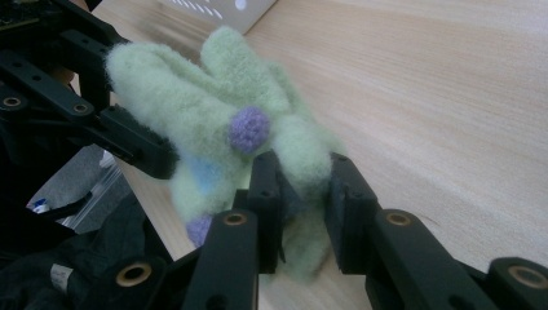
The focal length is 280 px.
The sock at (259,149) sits 3.7 in from the camera.
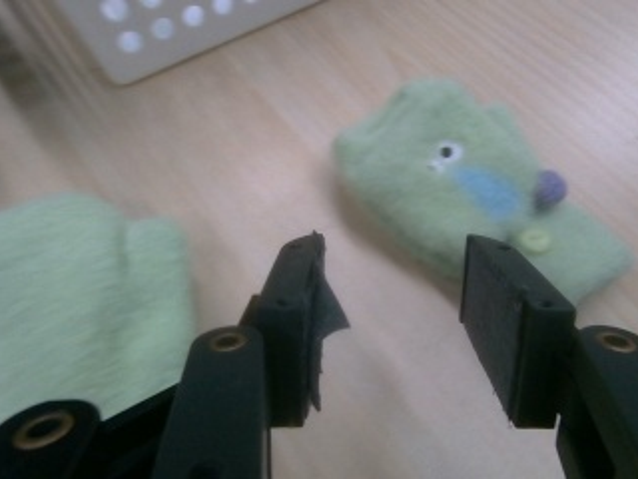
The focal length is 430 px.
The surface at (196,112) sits 7.9 in from the camera.
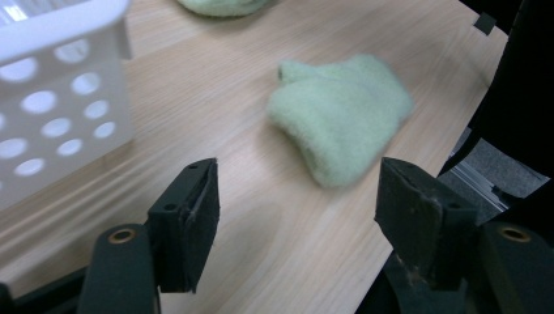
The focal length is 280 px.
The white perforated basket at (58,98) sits 3.7 in from the camera.
